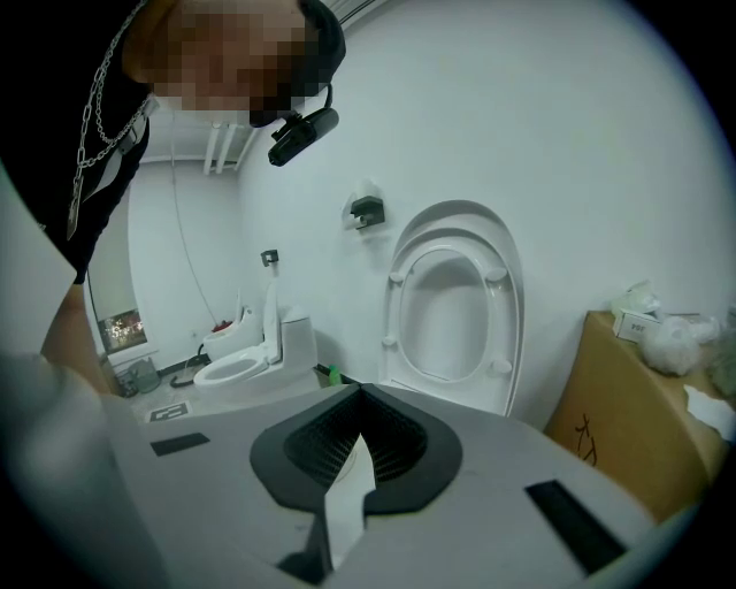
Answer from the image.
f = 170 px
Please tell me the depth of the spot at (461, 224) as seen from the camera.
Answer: about 397 millimetres
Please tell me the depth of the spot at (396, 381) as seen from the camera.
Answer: about 505 millimetres
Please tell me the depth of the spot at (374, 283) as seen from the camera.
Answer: about 810 millimetres
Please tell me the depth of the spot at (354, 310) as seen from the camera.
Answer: about 930 millimetres
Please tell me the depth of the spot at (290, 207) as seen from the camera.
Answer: about 1118 millimetres
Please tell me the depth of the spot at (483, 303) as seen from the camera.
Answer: about 366 millimetres
